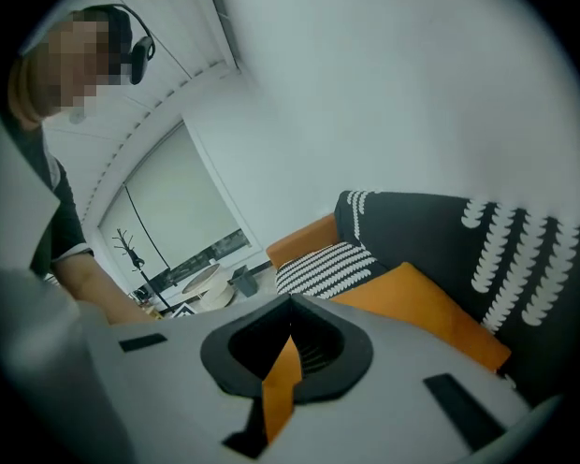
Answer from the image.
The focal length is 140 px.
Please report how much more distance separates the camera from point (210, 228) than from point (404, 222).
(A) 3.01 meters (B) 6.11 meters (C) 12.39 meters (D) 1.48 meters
(D)
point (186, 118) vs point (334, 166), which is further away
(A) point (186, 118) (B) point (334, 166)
(A)
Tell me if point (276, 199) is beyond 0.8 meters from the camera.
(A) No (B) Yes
(B)
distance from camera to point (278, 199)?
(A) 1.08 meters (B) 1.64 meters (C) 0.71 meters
(B)
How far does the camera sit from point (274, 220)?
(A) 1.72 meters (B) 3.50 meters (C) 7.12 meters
(A)
